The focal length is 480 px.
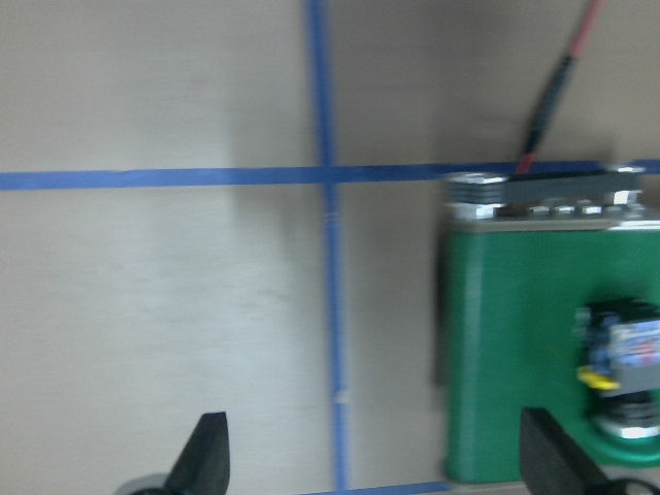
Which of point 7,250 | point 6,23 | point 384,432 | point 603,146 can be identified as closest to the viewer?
point 6,23

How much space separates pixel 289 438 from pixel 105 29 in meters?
0.278

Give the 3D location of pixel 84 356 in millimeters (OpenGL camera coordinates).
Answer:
(-157, -67, -301)

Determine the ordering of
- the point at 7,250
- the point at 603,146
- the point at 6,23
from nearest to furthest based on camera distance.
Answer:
the point at 6,23, the point at 7,250, the point at 603,146

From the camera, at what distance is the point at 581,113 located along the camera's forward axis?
295 millimetres

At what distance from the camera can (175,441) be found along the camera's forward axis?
326 millimetres

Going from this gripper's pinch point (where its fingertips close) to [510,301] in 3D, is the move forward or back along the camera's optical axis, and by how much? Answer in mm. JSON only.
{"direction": "forward", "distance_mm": 87}

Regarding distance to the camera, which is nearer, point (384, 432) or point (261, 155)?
point (261, 155)

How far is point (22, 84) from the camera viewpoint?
0.833ft

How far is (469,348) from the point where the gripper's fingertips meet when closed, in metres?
0.110

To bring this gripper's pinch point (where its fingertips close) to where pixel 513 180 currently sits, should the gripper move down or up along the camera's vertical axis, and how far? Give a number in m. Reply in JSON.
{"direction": "up", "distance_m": 0.091}

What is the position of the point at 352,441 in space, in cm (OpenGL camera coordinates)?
(1.4, -13.8, -34.3)

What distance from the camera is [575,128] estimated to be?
0.977ft

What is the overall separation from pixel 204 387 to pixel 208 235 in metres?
0.104

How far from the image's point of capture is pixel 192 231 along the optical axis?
28.7 cm

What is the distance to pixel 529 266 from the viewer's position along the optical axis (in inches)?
9.55

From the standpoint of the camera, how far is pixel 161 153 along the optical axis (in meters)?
0.273

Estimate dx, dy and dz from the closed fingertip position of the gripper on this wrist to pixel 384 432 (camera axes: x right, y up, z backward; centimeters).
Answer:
(2.4, -7.4, -18.4)

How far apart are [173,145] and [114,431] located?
0.194 m

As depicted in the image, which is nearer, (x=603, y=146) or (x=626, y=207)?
(x=626, y=207)

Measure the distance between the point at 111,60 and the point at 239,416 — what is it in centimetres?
23.3

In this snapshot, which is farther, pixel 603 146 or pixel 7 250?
pixel 603 146

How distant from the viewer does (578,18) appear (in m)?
0.279

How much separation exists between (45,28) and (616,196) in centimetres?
32.4

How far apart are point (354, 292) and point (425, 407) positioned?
4.13 inches

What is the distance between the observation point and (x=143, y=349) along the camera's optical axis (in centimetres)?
30.4

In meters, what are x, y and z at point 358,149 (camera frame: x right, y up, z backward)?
(0.015, 0.060, -0.285)
